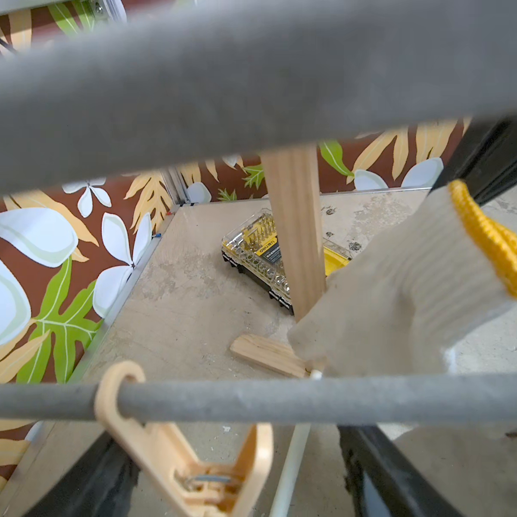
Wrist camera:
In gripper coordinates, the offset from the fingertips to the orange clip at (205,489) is 1.1cm to the left, 0.0cm down and 1.9cm back.
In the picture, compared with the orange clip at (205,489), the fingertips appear higher.
